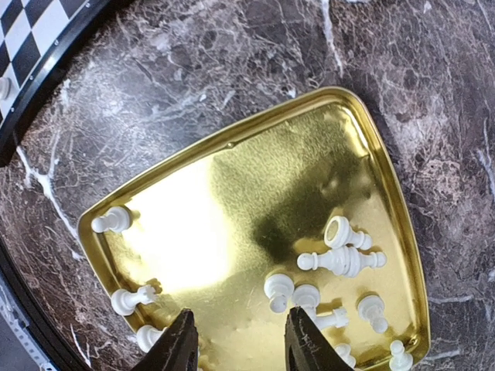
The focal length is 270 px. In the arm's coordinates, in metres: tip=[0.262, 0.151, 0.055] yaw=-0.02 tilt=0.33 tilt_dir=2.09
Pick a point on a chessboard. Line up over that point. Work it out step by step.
Chessboard: pixel (39, 25)
Spot straight below the gripper: (255, 270)
Error right in the picture ≈ -0.148 m
Error up in the picture ≈ 0.157 m
Picture right, in the arm's axes = (cos(yaw), sin(yaw)) = (cos(-0.02), sin(-0.02)) = (1.000, -0.020)
Picture up, in the arm's axes = (-sin(yaw), cos(yaw)) = (0.020, 1.000)
Move = error right × picture right + error up × picture up = -0.148 × (1.000, -0.020) + 0.157 × (0.020, 1.000) = (-0.145, 0.160) m
New position = tip + move = (0.262, 0.151) + (-0.145, 0.160) = (0.117, 0.311) m
Length of the move = √((-0.145)² + 0.160²) = 0.216 m
Lined up before moving (within 0.02 m)? 0.216 ≥ 0.02, so no
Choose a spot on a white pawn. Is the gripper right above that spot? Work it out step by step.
White pawn: pixel (124, 301)
Spot straight below the gripper: (255, 270)
Error right in the picture ≈ -0.079 m
Error up in the picture ≈ -0.027 m
Picture right, in the arm's axes = (cos(yaw), sin(yaw)) = (cos(-0.02), sin(-0.02)) = (1.000, -0.020)
Picture up, in the arm's axes = (-sin(yaw), cos(yaw)) = (0.020, 1.000)
Move = error right × picture right + error up × picture up = -0.079 × (1.000, -0.020) + (-0.027) × (0.020, 1.000) = (-0.080, -0.025) m
New position = tip + move = (0.262, 0.151) + (-0.080, -0.025) = (0.182, 0.126) m
Length of the move = √((-0.080)² + (-0.025)²) = 0.084 m
Lined up (within 0.02 m)? 0.084 ≥ 0.02, so no
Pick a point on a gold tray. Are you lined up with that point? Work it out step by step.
Gold tray: pixel (227, 212)
Spot straight below the gripper: (255, 270)
Error right in the picture ≈ -0.015 m
Error up in the picture ≈ 0.032 m
Picture right, in the arm's axes = (cos(yaw), sin(yaw)) = (cos(-0.02), sin(-0.02)) = (1.000, -0.020)
Picture up, in the arm's axes = (-sin(yaw), cos(yaw)) = (0.020, 1.000)
Move = error right × picture right + error up × picture up = -0.015 × (1.000, -0.020) + 0.032 × (0.020, 1.000) = (-0.014, 0.032) m
New position = tip + move = (0.262, 0.151) + (-0.014, 0.032) = (0.248, 0.183) m
Length of the move = √((-0.014)² + 0.032²) = 0.035 m
Lined up (within 0.02 m)? 0.035 ≥ 0.02, so no
